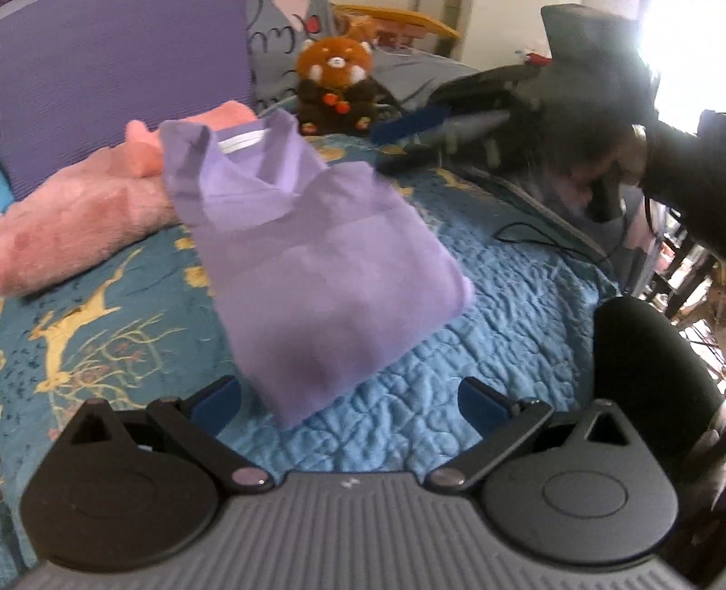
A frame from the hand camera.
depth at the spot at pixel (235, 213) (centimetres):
29.5
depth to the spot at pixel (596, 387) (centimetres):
25.4
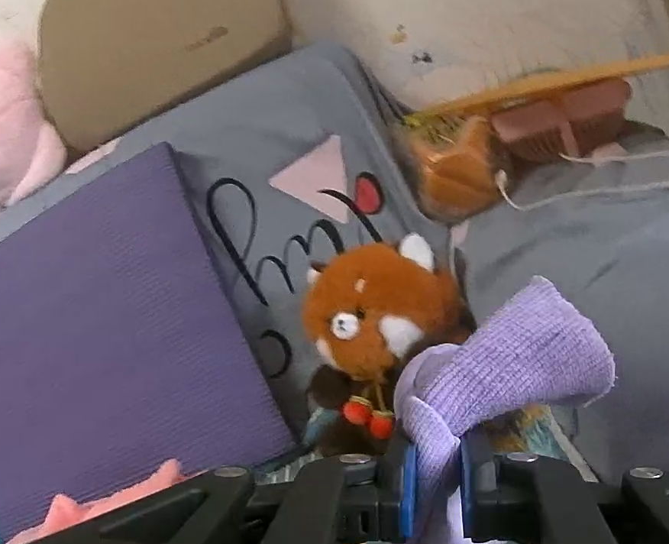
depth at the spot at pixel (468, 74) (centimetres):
81.8
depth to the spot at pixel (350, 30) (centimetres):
80.4
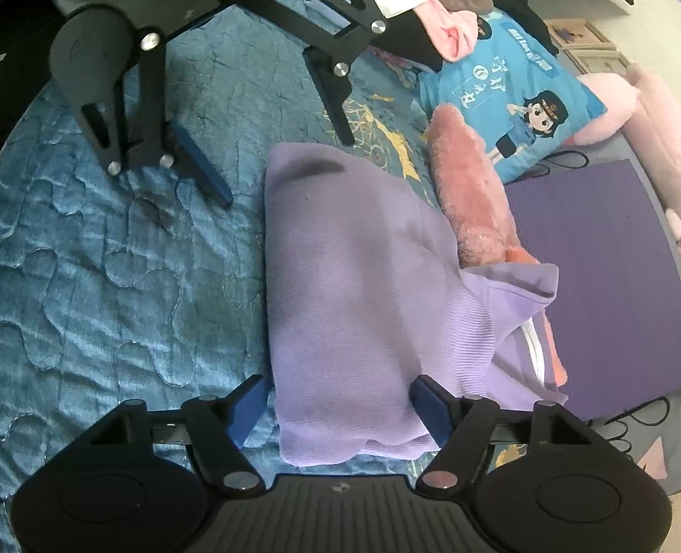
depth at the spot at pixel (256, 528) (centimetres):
4.0
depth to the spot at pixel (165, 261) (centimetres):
13.8
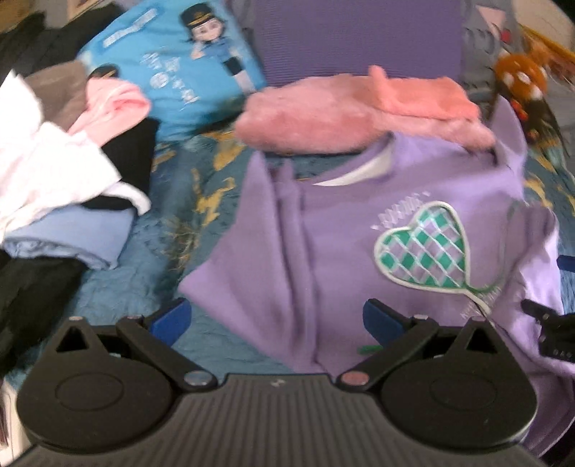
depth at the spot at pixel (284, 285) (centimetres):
24.4
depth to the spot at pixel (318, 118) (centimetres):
35.9
